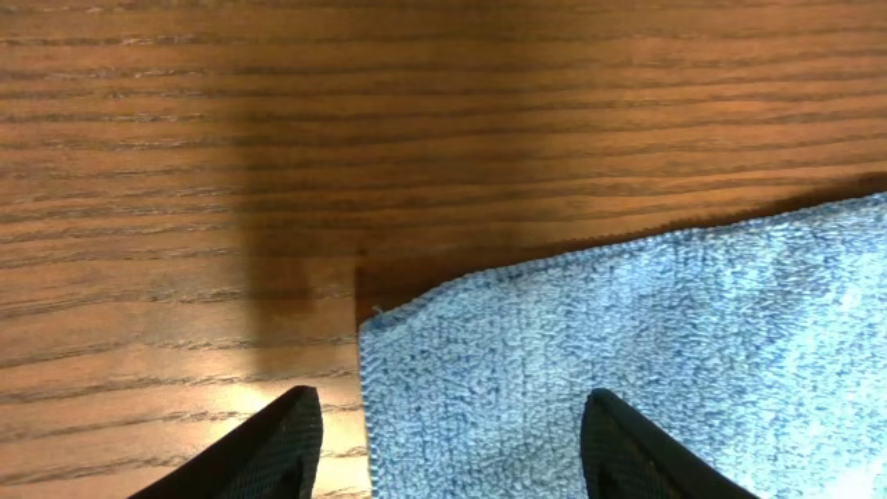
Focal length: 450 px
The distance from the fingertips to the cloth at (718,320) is 8.8cm.
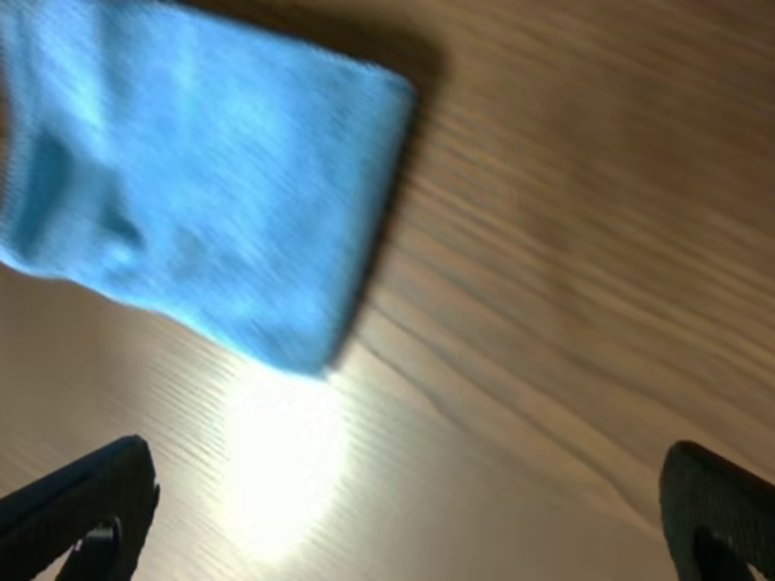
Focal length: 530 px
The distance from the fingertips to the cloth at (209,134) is 16.8cm.
